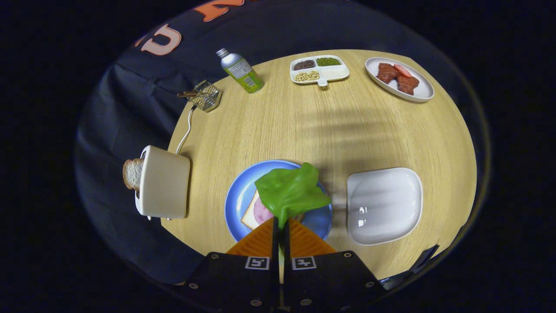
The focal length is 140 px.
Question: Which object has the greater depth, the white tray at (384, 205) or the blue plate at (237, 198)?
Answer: The blue plate.

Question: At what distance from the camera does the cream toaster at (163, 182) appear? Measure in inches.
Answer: Approximately 11.4 in.

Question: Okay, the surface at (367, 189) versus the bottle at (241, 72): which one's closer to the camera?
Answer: The surface at (367, 189).

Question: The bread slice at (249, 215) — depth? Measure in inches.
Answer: Approximately 9.3 in.

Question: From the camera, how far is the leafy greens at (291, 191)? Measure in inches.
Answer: Approximately 5.5 in.

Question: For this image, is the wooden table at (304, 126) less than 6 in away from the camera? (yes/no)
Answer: No.

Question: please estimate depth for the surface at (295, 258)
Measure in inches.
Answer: Approximately 2.6 in.

